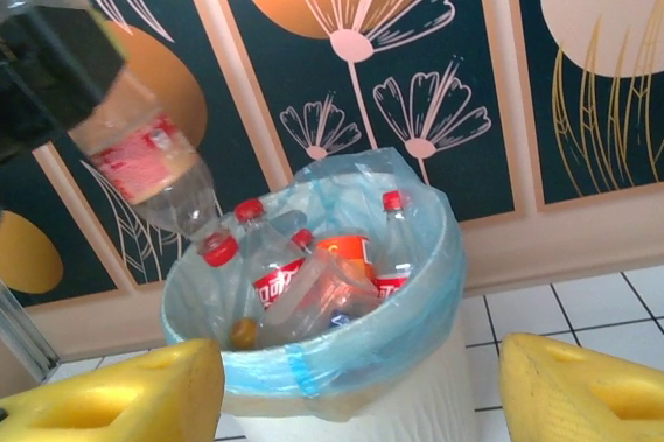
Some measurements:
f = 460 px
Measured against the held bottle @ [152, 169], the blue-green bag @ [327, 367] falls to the right in the image.
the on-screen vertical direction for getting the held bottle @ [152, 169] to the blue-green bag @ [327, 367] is down
